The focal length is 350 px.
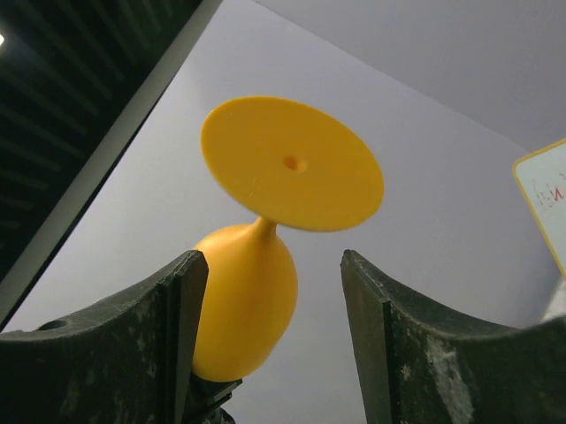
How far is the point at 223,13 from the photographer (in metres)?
0.779

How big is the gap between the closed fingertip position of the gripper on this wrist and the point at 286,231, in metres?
0.581

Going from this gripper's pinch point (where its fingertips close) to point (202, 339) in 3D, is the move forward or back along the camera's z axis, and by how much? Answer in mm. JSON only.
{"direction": "forward", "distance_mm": 46}

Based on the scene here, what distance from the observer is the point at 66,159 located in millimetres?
2336

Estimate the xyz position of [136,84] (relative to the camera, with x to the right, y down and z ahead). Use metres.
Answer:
(-1.131, -0.990, 2.609)

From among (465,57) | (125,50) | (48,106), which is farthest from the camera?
(125,50)

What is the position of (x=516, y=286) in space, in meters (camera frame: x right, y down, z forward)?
(0.491, 0.154, 0.731)

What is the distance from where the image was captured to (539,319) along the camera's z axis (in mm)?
698

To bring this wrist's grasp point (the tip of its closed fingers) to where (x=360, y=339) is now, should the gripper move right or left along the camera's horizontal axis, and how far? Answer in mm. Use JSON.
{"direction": "right", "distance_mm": 30}

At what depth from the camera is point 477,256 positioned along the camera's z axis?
28.97 inches

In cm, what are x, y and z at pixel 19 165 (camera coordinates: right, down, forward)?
(-156.8, -28.9, 201.9)

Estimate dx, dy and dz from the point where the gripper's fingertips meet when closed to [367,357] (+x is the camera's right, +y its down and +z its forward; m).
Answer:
(0.030, 0.024, -0.045)

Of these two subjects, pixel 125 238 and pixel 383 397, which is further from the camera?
pixel 125 238

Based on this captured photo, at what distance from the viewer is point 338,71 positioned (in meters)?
0.771

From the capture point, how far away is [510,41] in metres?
0.543

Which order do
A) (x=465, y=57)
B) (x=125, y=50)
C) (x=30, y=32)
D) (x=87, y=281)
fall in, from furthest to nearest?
(x=125, y=50) > (x=30, y=32) > (x=87, y=281) > (x=465, y=57)

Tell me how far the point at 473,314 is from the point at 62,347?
0.815 meters

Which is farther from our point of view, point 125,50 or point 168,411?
point 125,50

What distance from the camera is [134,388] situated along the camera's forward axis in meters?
0.081

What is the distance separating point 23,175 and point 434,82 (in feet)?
7.667

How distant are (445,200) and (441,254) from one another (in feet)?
0.384

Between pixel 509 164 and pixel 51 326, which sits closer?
pixel 51 326

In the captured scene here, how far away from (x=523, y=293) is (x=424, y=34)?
0.569 meters

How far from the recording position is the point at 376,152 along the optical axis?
755 millimetres

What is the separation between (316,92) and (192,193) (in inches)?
13.73

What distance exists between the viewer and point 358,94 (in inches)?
30.22

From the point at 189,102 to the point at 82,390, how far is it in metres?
0.769
